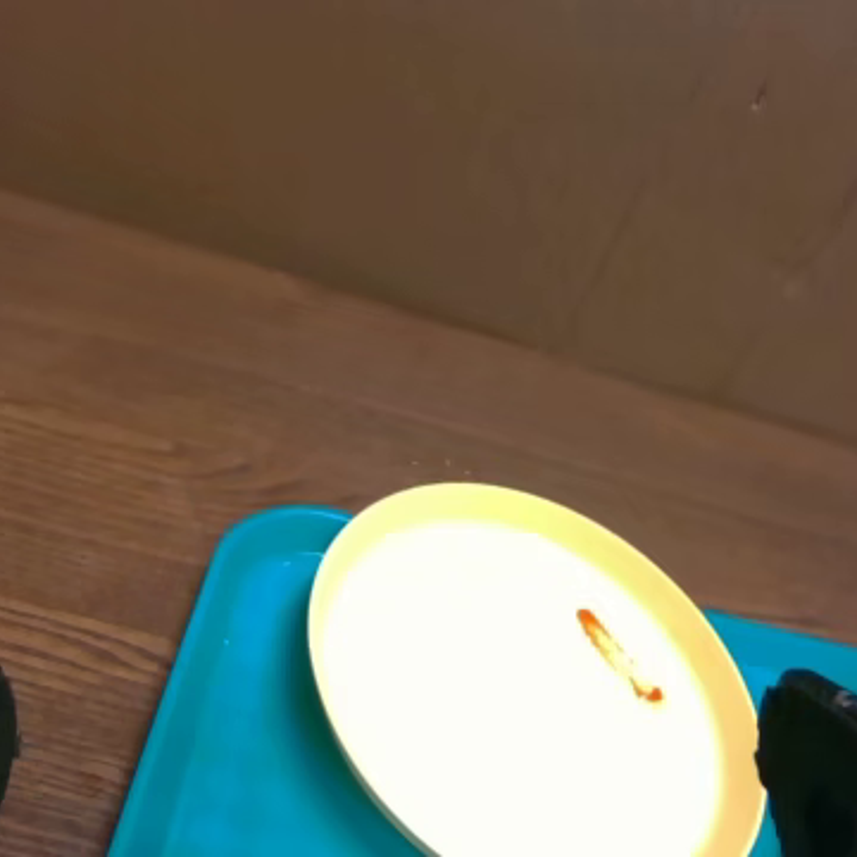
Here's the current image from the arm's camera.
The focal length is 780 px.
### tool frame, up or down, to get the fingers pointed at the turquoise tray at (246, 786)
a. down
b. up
a

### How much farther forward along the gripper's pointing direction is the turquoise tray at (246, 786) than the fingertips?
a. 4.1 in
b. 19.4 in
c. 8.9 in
a

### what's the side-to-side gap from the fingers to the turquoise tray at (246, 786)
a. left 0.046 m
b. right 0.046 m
a

